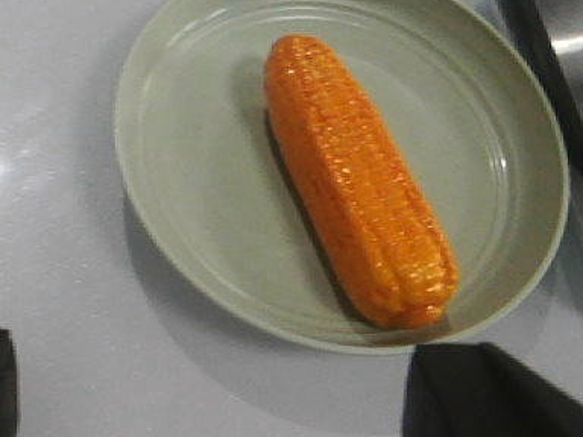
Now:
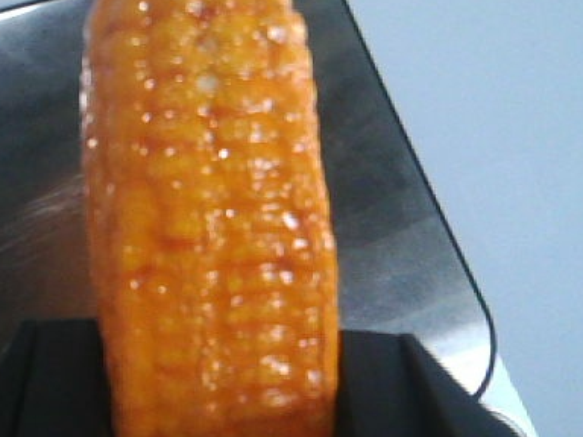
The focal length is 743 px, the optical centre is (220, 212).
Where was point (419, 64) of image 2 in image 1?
out of view
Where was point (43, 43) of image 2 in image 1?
out of view
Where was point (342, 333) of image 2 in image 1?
on the gripper
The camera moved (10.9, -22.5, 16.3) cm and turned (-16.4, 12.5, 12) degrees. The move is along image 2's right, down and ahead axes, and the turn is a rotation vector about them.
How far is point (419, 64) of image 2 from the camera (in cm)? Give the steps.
Match in image 1: out of view, so can't triangulate
Estimated depth ≈ 26.4 cm
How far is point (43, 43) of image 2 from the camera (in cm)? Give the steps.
Match in image 1: out of view, so can't triangulate
Estimated depth ≈ 18.7 cm
